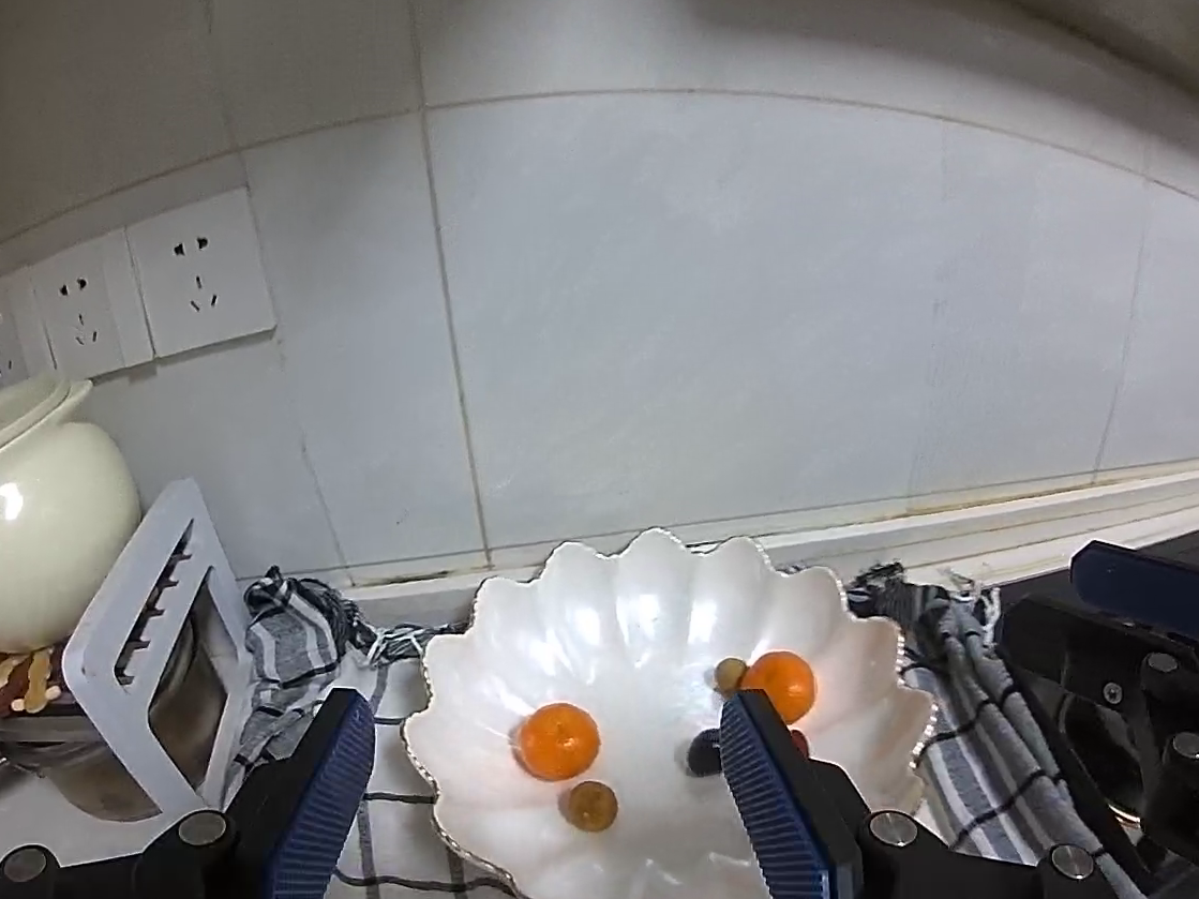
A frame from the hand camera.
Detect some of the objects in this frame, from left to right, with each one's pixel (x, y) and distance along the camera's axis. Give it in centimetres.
1. checkered cloth: [301, 631]; 42.9 cm
2. dark blueberry: [703, 759]; 35.0 cm

